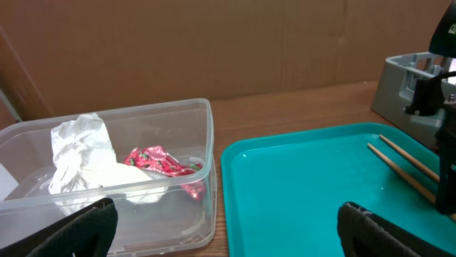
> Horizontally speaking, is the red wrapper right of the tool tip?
no
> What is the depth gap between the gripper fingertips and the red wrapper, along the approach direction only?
around 22.3 centimetres
